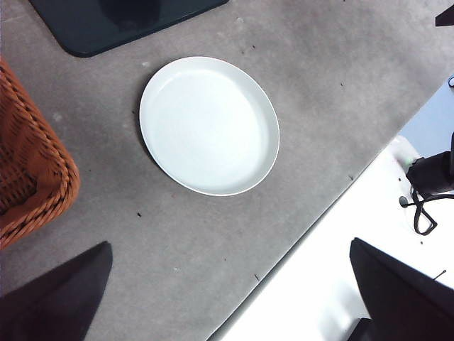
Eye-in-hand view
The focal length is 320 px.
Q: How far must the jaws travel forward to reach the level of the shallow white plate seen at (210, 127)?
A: approximately 0.309 m
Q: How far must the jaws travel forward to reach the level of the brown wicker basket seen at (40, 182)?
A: approximately 0.182 m
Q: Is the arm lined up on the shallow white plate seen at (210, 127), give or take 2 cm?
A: no
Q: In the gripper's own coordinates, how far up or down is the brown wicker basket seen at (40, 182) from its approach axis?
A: down 0.049 m
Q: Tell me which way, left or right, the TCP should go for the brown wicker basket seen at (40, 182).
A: left
